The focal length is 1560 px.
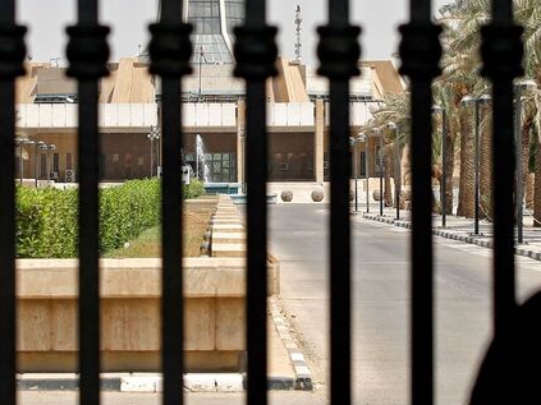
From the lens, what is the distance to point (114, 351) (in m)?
12.5

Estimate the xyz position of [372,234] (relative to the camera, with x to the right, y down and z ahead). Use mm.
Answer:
(2967, 922, 45325)

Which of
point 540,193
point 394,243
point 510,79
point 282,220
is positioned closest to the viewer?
point 510,79

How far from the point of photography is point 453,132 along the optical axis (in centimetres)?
5346

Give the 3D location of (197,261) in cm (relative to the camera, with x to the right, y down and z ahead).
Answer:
(-55, 44, 1194)

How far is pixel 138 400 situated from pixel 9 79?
9182mm

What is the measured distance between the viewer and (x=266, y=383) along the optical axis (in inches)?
92.1

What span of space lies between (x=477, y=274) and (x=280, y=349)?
37.8 feet

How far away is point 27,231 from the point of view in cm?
1619

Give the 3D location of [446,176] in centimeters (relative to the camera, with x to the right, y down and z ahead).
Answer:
(633, -92, 5590)

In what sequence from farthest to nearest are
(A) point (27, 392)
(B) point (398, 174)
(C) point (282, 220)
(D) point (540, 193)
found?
(B) point (398, 174) → (C) point (282, 220) → (D) point (540, 193) → (A) point (27, 392)

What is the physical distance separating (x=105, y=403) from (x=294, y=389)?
5.92ft

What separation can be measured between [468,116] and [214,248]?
35.5 m

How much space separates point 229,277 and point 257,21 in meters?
9.36

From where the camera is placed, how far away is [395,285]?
74.2 ft

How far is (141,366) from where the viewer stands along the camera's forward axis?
1278 centimetres

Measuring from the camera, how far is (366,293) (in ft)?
70.0

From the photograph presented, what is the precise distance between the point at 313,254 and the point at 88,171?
29726 millimetres

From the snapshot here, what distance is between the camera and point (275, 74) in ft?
8.01

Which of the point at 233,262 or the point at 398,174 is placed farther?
the point at 398,174

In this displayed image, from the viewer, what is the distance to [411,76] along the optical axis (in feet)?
7.82

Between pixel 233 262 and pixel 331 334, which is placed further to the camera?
pixel 233 262

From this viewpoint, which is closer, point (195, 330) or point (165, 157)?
point (165, 157)
